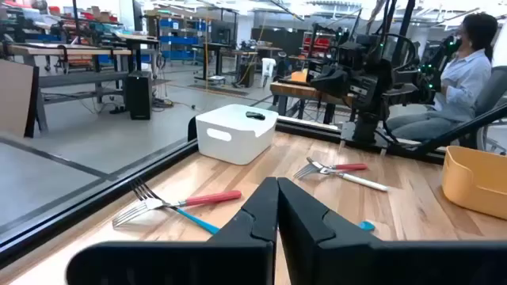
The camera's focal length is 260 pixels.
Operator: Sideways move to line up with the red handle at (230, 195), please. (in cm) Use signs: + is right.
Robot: -5.2
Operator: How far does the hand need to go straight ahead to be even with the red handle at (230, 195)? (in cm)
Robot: 27.4
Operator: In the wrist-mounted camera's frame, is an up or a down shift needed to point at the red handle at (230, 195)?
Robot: down
